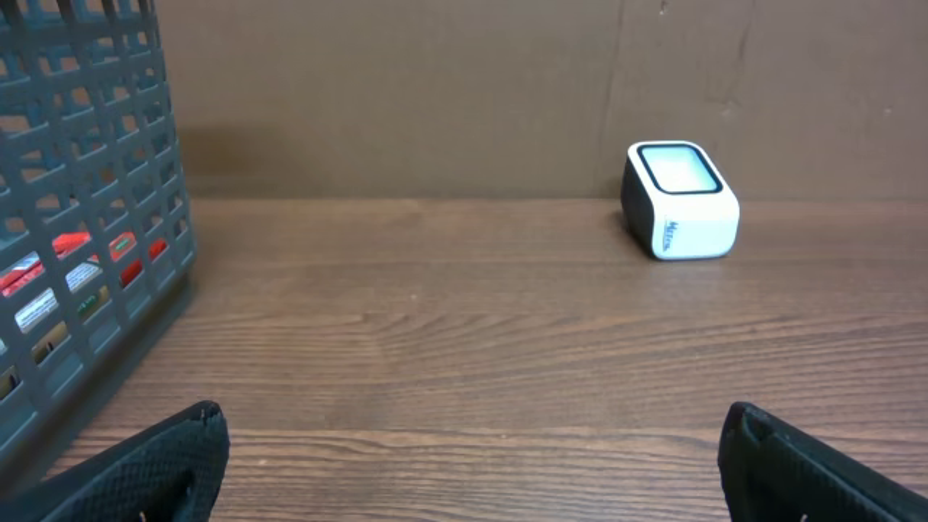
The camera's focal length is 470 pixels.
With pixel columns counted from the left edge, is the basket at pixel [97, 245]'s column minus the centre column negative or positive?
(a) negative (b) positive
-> a
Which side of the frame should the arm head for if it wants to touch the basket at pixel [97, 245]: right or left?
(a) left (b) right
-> a
